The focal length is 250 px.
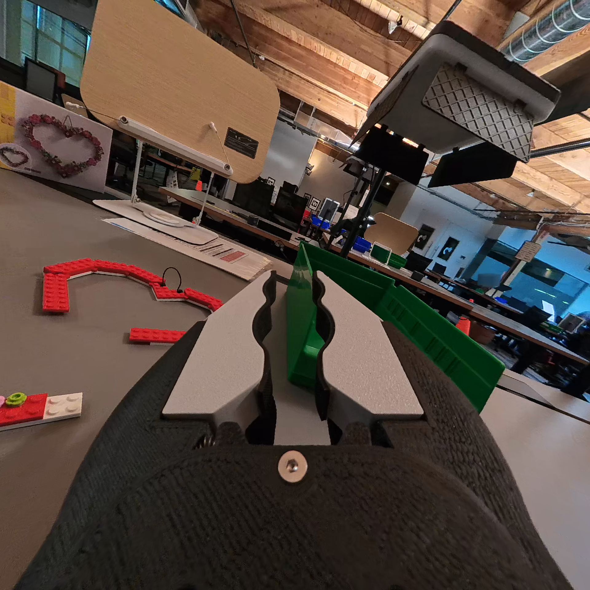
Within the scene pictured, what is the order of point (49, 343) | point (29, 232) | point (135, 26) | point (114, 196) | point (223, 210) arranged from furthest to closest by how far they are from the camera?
point (223, 210) > point (114, 196) > point (135, 26) > point (29, 232) > point (49, 343)

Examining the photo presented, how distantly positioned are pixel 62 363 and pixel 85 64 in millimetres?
556

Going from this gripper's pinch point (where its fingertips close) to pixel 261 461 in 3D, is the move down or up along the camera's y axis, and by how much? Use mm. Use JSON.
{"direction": "down", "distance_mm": 48}

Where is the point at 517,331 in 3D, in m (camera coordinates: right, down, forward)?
(1.698, 0.281, 1.891)

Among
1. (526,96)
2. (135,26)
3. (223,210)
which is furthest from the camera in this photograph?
(223,210)

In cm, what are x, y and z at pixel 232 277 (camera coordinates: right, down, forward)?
(-11.2, -3.1, 44.5)

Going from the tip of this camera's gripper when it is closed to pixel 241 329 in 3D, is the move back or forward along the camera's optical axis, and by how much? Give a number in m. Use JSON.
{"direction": "back", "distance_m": 0.062}

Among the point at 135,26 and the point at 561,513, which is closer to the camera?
the point at 561,513

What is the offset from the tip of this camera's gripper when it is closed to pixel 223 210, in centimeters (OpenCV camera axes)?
(-52.7, -60.9, 166.7)

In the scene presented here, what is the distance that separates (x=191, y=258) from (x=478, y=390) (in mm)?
455

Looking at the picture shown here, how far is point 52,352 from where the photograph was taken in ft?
0.592

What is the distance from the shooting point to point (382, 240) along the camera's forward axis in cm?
189.7

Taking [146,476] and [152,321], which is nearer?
[146,476]

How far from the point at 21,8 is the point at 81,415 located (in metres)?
8.498

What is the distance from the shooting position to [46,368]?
169 millimetres

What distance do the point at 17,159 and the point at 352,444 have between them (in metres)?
0.737

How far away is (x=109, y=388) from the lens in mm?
174

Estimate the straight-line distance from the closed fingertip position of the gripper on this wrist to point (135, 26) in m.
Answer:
0.627

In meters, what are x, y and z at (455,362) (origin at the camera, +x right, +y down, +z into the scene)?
(0.195, 0.082, 0.301)

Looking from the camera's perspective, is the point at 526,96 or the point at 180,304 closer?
the point at 180,304

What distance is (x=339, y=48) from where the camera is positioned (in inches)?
142.41

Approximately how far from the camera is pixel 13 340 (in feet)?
0.581

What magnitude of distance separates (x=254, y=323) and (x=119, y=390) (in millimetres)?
147

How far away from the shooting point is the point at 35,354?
174 millimetres

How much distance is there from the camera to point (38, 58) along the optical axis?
16.036 feet

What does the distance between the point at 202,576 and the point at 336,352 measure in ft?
0.188

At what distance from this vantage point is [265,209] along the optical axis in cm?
292.1
